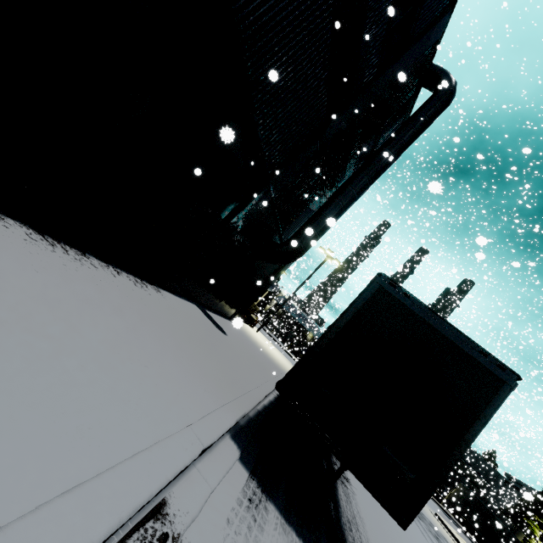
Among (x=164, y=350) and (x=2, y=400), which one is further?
(x=164, y=350)

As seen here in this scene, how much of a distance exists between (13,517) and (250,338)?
52.4ft

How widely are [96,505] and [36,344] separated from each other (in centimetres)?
155

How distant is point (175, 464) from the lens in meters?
2.67

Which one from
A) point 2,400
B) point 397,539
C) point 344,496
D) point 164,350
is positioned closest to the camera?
point 2,400

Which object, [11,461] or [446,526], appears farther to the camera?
[446,526]

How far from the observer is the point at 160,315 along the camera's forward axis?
247 inches

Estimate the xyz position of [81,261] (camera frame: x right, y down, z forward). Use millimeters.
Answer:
(-3552, -183, 5086)

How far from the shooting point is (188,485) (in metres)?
2.94

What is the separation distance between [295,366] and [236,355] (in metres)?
4.92

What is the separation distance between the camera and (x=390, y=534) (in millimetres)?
7867

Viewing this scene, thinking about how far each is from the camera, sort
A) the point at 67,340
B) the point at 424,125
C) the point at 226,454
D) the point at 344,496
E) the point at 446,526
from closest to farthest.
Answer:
the point at 67,340
the point at 226,454
the point at 344,496
the point at 424,125
the point at 446,526

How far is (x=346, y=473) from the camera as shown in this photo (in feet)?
31.2

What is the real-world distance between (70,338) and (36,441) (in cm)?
138

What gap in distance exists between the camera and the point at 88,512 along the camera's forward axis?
1.70m

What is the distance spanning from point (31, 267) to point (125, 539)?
3.28 m

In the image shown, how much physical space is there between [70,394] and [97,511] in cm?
100

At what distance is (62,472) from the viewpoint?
5.92 feet

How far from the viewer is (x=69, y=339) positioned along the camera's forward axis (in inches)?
117

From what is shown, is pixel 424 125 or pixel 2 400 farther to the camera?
pixel 424 125

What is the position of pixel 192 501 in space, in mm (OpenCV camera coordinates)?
(-815, 2359, 2791)

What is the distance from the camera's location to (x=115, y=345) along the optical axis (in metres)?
3.63

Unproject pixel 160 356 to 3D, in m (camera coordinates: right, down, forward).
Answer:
(-1.82, 1.40, 4.45)
